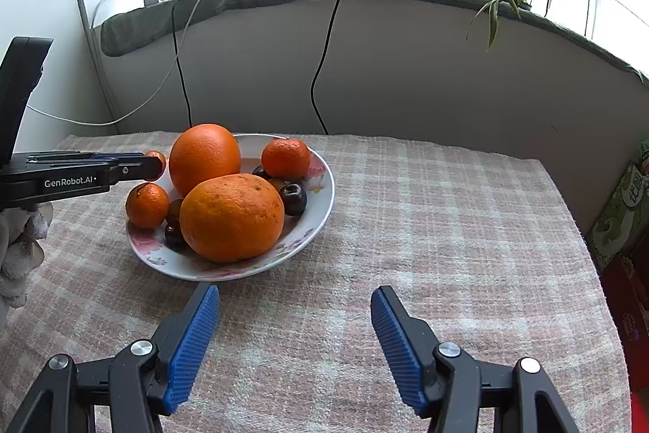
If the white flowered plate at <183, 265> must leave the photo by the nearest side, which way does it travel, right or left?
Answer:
Left.
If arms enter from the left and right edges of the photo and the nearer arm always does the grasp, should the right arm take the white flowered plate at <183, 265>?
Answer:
No.
